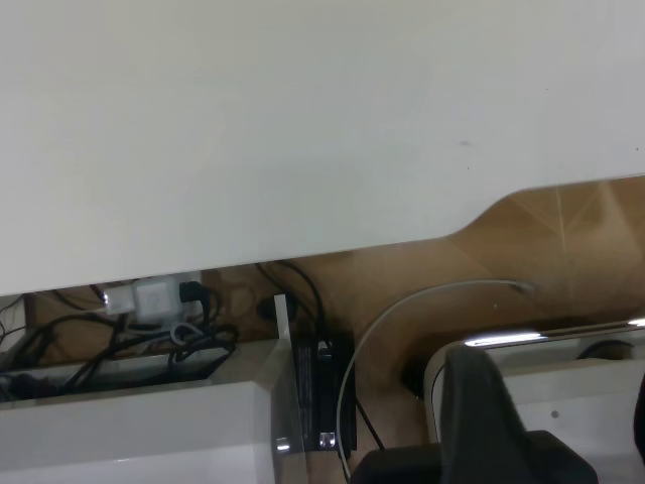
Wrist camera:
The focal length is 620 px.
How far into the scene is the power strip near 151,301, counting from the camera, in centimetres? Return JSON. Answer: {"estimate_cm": 113.2}
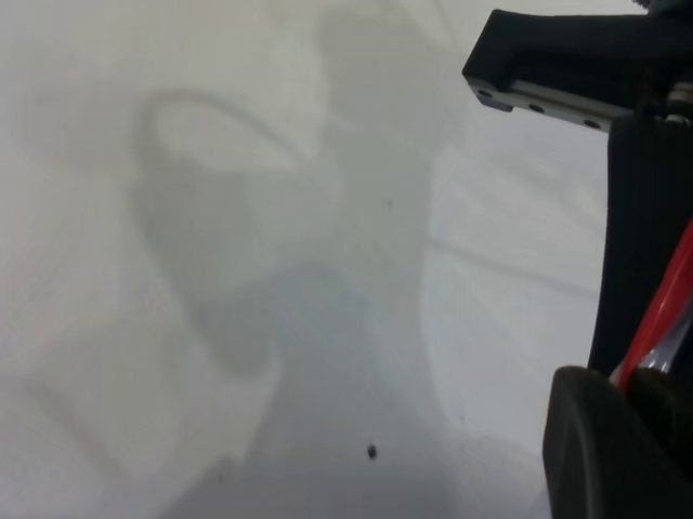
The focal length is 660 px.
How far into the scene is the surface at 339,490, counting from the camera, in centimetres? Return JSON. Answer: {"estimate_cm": 22.7}
